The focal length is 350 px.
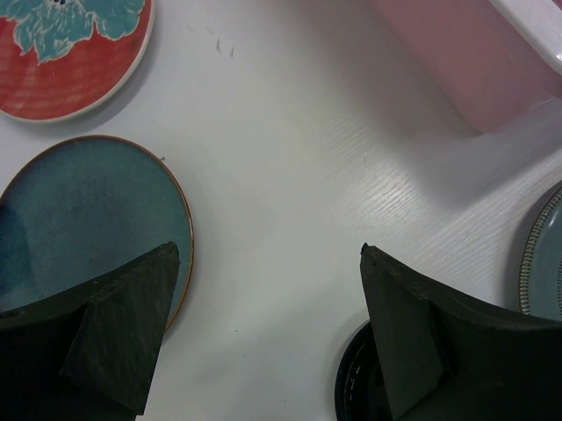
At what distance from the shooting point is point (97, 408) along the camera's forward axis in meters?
0.085

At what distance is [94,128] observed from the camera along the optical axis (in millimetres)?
353

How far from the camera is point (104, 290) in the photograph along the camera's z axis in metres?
0.092

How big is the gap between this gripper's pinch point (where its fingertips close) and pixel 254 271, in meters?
0.158

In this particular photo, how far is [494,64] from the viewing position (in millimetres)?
198

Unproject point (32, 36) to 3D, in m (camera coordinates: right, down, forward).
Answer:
(-0.271, -0.188, 0.368)

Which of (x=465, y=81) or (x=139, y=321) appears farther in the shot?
(x=465, y=81)

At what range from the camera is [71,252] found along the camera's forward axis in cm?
33.0

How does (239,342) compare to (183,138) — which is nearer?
(239,342)

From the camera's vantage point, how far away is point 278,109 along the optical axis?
1.040 ft

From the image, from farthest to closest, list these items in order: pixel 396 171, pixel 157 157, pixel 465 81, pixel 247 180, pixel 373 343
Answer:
pixel 157 157
pixel 247 180
pixel 396 171
pixel 373 343
pixel 465 81

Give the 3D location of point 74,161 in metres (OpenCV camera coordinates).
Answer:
(-0.202, -0.047, 0.328)

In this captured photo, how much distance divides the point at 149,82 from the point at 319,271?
25.3 cm

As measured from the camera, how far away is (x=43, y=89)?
13.92 inches

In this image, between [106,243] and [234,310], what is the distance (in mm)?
139

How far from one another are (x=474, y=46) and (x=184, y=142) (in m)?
0.248

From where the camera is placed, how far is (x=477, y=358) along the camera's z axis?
6.2 centimetres

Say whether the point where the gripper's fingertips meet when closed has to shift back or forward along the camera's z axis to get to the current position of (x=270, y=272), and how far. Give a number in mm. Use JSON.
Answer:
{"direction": "forward", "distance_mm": 150}

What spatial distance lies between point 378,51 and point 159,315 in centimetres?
28.7

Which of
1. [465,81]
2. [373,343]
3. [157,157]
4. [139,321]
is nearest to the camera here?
[139,321]

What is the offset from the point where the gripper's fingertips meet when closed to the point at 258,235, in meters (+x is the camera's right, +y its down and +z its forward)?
(-0.016, 0.003, 0.156)

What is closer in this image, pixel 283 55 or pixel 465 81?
pixel 465 81

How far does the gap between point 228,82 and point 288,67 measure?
0.059 m

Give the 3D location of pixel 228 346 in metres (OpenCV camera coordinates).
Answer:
(-0.048, 0.118, 0.298)

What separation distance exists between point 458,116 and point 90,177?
340 mm

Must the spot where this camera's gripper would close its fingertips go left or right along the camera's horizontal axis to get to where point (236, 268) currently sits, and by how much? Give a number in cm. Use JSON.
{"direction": "left", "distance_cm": 3.5}

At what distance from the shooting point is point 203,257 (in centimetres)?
31.3
